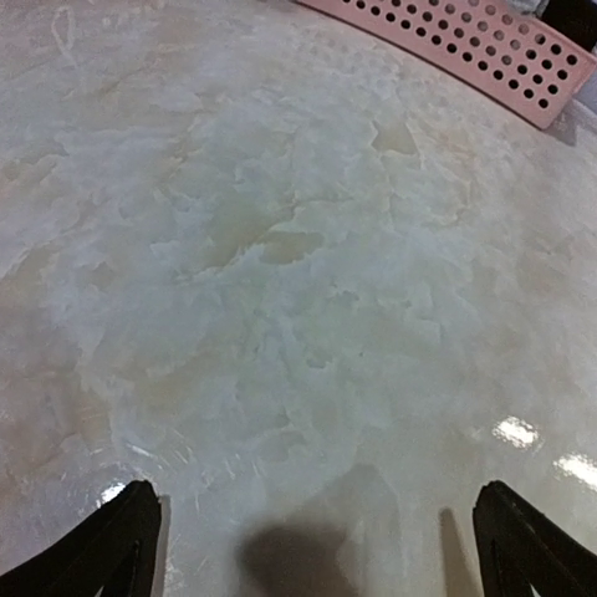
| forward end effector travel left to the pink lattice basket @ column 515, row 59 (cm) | 26.9 |
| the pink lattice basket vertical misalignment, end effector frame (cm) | up: 14.0 |
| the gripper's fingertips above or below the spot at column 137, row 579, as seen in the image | above |
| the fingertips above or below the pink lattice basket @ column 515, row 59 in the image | below |
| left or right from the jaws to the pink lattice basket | right |
